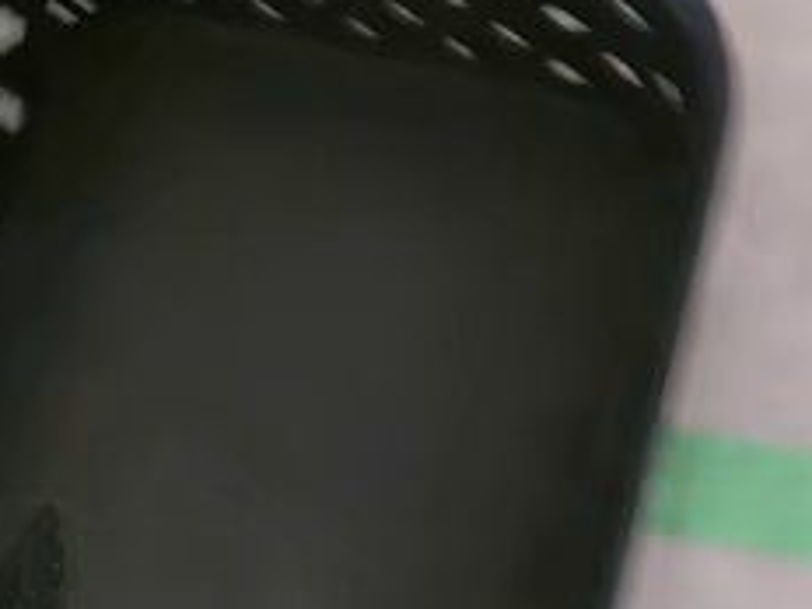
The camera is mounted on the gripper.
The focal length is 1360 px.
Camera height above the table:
24.0 centimetres
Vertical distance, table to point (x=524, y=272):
0.0 centimetres
